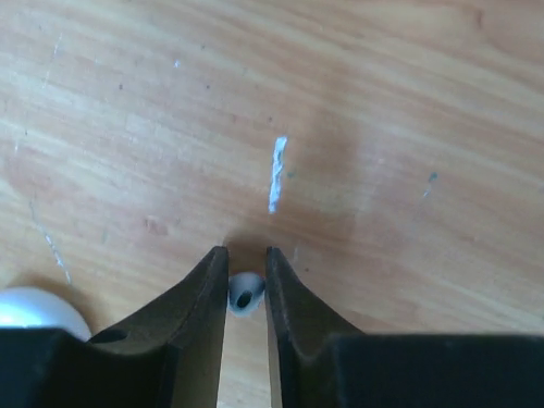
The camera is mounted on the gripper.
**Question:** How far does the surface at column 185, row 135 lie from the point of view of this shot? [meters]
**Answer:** 0.141 m.

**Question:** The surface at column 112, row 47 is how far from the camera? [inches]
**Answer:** 5.3 in.

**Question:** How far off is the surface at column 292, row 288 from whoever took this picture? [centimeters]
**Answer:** 10.5 cm.

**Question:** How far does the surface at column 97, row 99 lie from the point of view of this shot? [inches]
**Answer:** 5.5 in.

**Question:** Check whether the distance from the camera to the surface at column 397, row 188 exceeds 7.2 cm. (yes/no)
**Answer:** Yes.

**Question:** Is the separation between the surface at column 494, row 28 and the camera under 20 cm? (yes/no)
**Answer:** Yes.

